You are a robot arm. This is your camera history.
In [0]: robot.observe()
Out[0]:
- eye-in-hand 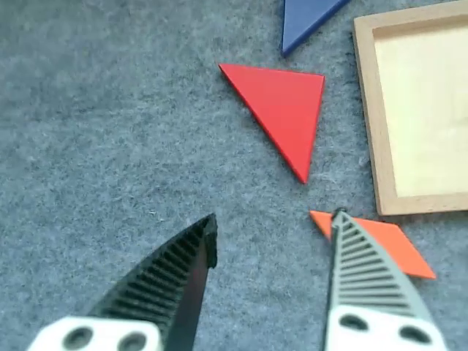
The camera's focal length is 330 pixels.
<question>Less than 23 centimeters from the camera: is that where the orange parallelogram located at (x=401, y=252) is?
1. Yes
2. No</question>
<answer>1</answer>
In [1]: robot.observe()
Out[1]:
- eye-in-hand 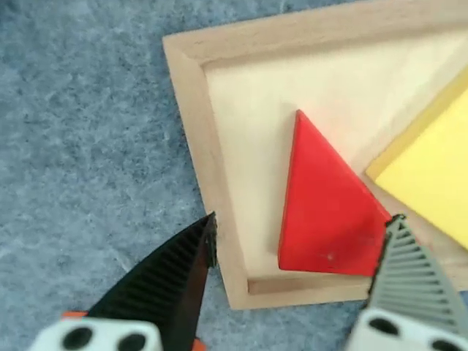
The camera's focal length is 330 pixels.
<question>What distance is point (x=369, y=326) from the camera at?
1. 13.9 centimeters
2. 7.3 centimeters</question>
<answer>2</answer>
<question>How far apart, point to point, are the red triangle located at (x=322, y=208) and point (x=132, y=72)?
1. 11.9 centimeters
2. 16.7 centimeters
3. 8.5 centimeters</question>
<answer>3</answer>
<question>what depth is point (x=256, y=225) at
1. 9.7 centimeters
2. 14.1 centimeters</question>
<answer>2</answer>
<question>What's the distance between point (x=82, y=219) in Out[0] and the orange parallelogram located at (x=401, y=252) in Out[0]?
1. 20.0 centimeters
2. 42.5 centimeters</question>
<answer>1</answer>
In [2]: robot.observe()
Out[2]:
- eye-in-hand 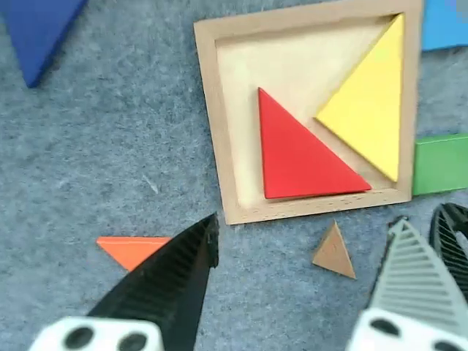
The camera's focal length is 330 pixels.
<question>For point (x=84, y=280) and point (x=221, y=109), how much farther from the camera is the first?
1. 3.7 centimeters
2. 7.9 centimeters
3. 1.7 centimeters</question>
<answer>1</answer>
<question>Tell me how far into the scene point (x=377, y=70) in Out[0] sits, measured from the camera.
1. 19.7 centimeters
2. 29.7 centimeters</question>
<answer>1</answer>
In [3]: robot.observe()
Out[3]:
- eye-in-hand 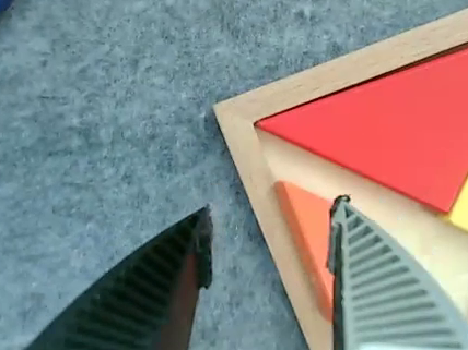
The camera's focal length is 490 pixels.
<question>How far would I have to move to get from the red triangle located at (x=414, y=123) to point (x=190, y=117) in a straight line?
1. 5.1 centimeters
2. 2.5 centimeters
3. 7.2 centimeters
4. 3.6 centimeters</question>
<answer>3</answer>
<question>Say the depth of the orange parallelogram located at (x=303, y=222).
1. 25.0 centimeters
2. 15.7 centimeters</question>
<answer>2</answer>
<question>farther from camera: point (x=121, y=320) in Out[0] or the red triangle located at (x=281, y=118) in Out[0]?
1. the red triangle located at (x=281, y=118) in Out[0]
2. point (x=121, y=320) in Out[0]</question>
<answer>1</answer>
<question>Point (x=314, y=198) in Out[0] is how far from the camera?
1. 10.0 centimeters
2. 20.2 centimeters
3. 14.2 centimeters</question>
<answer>2</answer>
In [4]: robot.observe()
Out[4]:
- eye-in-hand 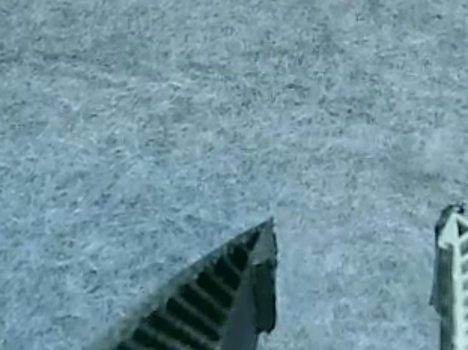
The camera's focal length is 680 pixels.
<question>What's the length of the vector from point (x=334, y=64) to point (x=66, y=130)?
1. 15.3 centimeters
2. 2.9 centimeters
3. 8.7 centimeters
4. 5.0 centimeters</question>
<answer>3</answer>
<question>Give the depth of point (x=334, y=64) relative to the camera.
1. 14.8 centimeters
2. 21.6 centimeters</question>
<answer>2</answer>
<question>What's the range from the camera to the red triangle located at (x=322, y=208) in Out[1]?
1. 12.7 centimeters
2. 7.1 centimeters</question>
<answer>1</answer>
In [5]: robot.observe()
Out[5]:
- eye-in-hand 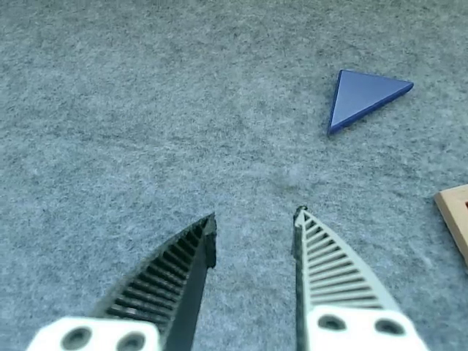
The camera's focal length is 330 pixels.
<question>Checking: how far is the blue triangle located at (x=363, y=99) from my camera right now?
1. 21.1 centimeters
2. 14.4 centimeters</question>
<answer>1</answer>
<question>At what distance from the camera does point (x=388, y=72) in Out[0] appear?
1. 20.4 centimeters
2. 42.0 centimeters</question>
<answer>1</answer>
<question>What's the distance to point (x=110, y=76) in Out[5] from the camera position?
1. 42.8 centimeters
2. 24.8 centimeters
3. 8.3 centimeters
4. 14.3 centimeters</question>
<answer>2</answer>
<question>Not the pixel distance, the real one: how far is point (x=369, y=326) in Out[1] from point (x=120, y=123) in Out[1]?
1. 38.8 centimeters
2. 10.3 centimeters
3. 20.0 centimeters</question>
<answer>2</answer>
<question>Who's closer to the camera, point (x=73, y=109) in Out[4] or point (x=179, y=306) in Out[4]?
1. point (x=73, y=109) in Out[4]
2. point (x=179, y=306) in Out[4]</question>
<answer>2</answer>
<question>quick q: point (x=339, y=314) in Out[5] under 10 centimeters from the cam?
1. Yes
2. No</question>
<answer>1</answer>
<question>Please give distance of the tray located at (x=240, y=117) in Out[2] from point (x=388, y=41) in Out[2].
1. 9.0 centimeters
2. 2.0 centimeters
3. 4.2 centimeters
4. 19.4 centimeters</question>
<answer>1</answer>
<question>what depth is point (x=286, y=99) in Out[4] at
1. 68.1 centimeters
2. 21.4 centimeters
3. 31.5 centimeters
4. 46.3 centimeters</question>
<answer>2</answer>
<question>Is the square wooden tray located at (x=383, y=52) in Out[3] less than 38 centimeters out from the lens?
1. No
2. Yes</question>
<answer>2</answer>
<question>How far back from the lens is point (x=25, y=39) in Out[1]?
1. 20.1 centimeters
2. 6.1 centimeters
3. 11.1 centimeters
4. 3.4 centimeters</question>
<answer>3</answer>
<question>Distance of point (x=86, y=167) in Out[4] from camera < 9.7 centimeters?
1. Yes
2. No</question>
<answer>2</answer>
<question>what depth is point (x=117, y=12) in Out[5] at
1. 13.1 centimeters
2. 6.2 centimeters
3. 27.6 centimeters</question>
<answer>3</answer>
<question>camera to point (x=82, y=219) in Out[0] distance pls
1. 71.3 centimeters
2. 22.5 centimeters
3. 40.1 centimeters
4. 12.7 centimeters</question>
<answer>2</answer>
